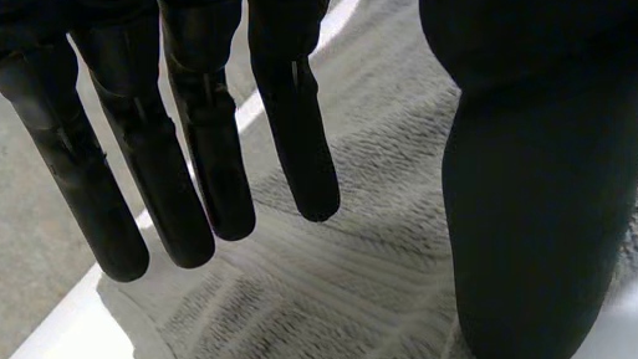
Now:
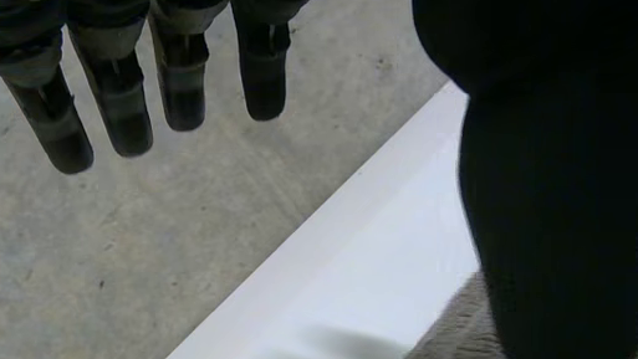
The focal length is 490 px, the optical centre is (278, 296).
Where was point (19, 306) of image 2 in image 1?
[0, 178]
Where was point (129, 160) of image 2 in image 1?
hidden
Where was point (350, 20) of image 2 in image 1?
out of view
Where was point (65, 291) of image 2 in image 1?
[39, 164]
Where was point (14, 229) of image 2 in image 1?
out of view
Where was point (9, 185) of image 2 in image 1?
out of view
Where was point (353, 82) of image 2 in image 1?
out of view
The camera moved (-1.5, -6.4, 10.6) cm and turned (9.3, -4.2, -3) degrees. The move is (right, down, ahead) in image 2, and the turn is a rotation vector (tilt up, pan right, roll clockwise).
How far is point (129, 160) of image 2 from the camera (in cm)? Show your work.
In image 1: hidden, so can't triangulate
Depth by eye ≈ 48.8 cm
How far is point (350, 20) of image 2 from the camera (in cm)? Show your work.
In image 1: out of view, so can't triangulate
Depth by eye ≈ 57.3 cm
